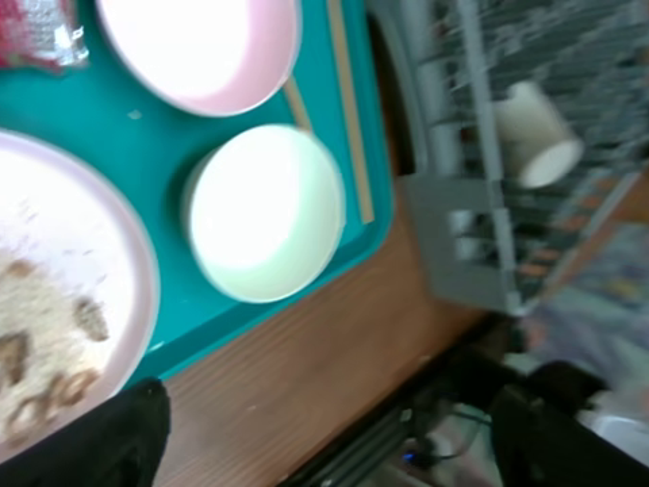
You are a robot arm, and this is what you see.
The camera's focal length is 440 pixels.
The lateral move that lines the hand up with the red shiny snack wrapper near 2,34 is 16 cm to the left.
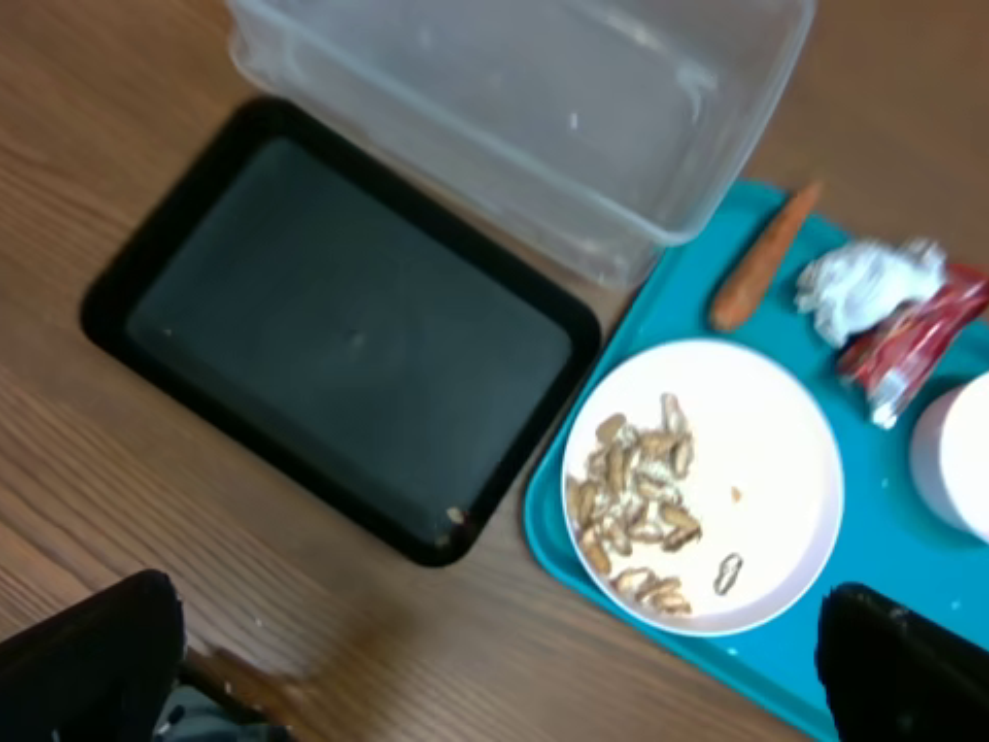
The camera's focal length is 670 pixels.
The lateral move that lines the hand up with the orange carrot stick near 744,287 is 16 cm to the right.
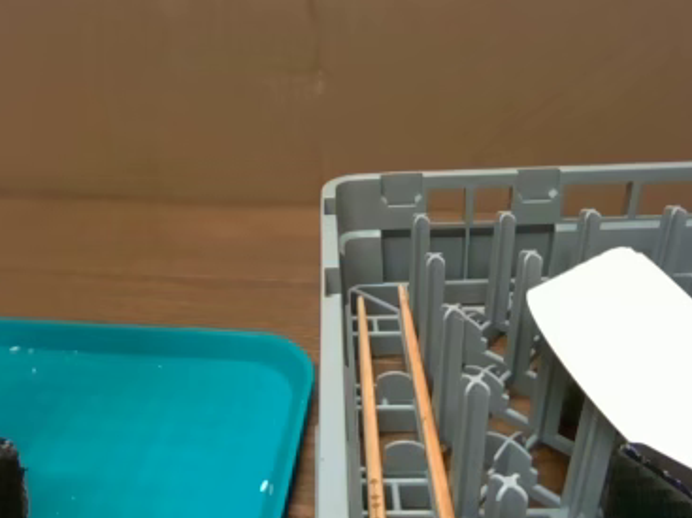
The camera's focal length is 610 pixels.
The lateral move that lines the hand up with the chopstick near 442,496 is 5 cm to the right.
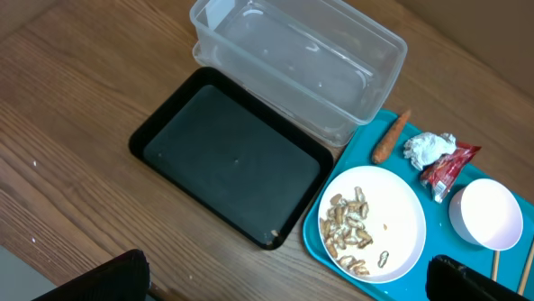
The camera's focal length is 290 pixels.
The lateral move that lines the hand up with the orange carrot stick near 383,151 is 16 cm to the right.
